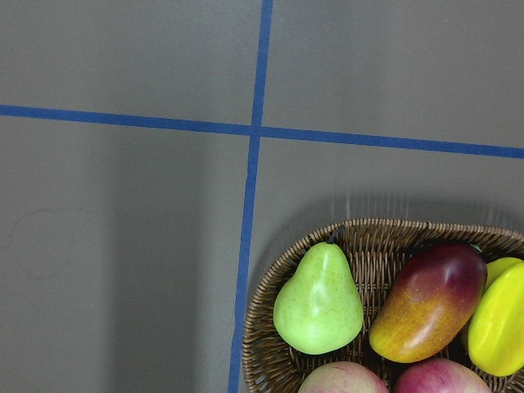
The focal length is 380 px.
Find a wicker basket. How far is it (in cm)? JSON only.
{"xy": [377, 246], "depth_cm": 35.6}
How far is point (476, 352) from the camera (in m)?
0.322
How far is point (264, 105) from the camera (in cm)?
36.8
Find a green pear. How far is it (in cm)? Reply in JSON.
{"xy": [317, 311], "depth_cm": 30.0}
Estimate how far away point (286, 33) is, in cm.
36.6
